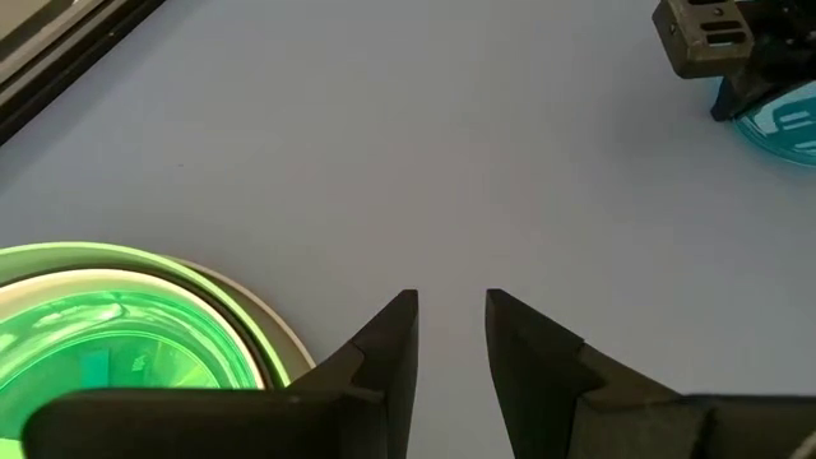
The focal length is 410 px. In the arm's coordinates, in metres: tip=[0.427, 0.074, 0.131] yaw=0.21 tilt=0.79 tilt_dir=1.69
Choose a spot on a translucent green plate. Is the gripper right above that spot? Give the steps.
Translucent green plate: at (110, 338)
Where the gripper would land: (409, 369)
Gap right in the picture ~ -0.152 m
Gap up in the picture ~ 0.011 m
Picture right, in the arm's axes = (cos(yaw), sin(yaw)) = (cos(0.21), sin(0.21)) = (0.978, 0.208)
Picture up, in the arm's axes = (-sin(yaw), cos(yaw)) = (-0.208, 0.978)
Move = gap right * picture right + gap up * picture up = -0.152 * (0.978, 0.208) + 0.011 * (-0.208, 0.978) = (-0.151, -0.021) m
New position = tip + move = (0.427, 0.074) + (-0.151, -0.021) = (0.276, 0.053) m
Distance to move = sqrt((-0.151)**2 + (-0.021)**2) = 0.152 m
Lined up (within 0.02 m)? 0.152 >= 0.02, so no
